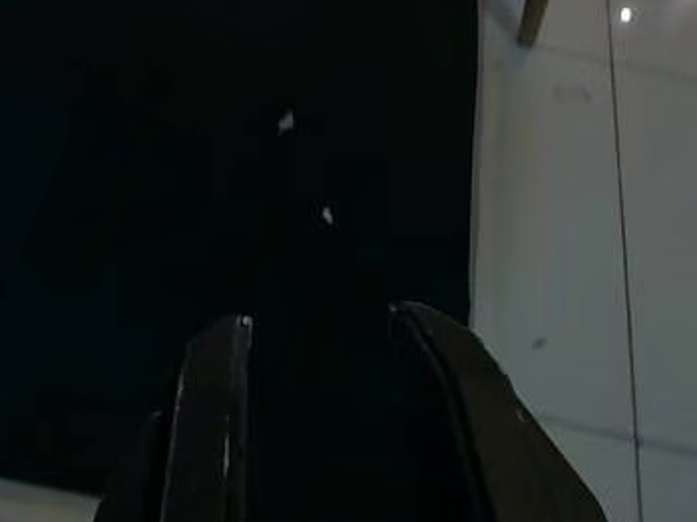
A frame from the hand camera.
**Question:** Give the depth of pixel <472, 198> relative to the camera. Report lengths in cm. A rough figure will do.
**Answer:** 99 centimetres

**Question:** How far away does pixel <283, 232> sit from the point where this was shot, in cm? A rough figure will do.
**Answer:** 92 centimetres

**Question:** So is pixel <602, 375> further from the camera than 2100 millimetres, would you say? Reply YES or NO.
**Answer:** NO

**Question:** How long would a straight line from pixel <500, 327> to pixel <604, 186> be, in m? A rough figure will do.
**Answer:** 0.26 metres

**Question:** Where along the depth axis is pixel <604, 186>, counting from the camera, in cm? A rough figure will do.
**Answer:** 104 centimetres

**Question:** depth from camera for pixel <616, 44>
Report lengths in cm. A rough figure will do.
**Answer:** 118 centimetres

